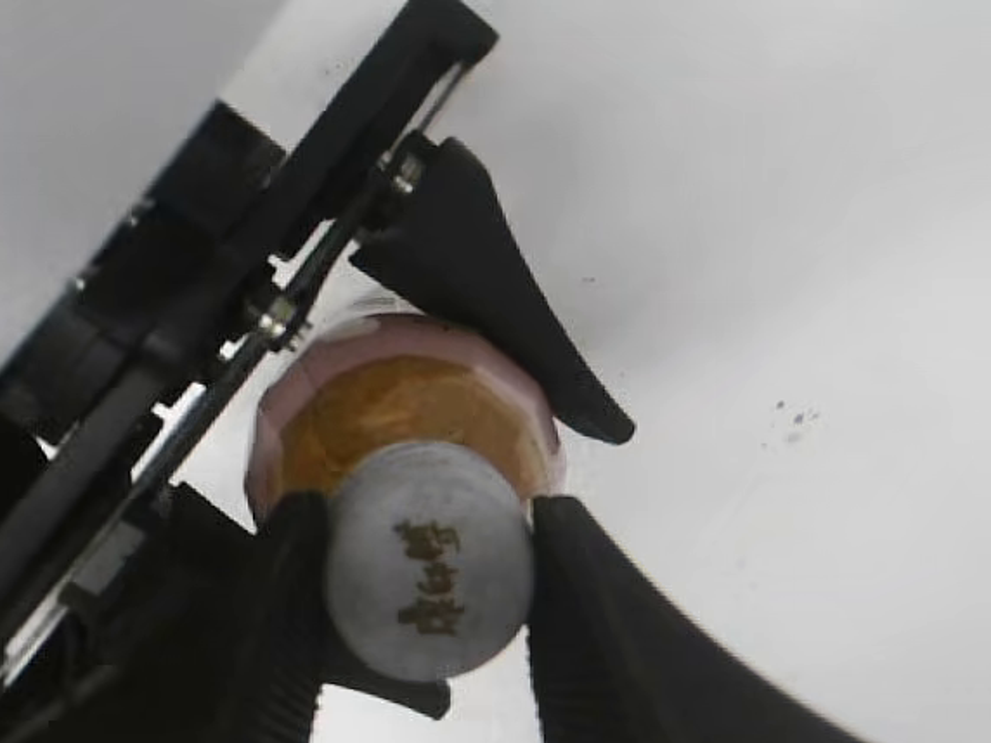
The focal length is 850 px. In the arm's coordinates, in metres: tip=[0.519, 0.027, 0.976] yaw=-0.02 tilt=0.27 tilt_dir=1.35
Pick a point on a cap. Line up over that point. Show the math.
Cap: pixel (428, 558)
Spot straight below the gripper: (432, 562)
Error right in the image ≈ -0.001 m
Error up in the image ≈ 0.006 m
Image right, in the arm's axes = (cos(yaw), sin(yaw)) = (cos(-0.02), sin(-0.02)) = (1.000, -0.020)
Image up, in the arm's axes = (-sin(yaw), cos(yaw)) = (0.020, 1.000)
Move = error right × image right + error up × image up = -0.001 × (1.000, -0.020) + 0.006 × (0.020, 1.000) = (-0.001, 0.006) m
Goal = tip + move = (0.519, 0.027) + (-0.001, 0.006) = (0.518, 0.033) m
Length of the move = √((-0.001)² + 0.006²) = 0.006 m
Lined up already (within 0.02 m)? 0.006 < 0.02, so yes
